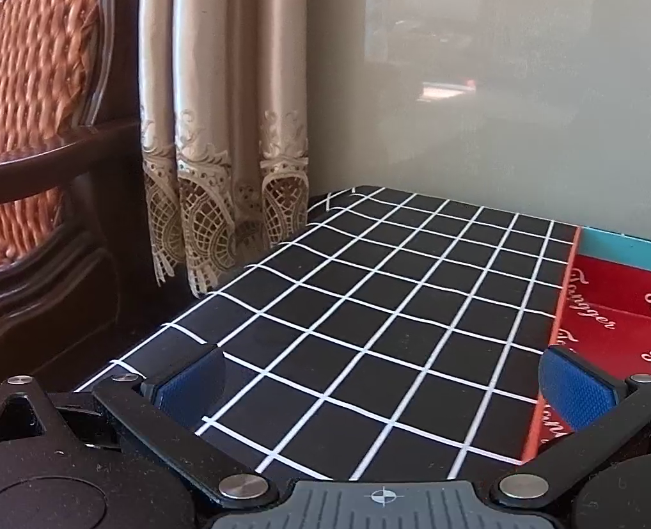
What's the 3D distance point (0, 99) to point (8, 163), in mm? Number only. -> 446
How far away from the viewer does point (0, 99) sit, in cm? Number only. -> 72
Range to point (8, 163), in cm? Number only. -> 44
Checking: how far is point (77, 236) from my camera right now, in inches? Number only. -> 24
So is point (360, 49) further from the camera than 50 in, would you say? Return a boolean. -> false
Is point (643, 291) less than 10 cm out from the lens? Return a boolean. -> false
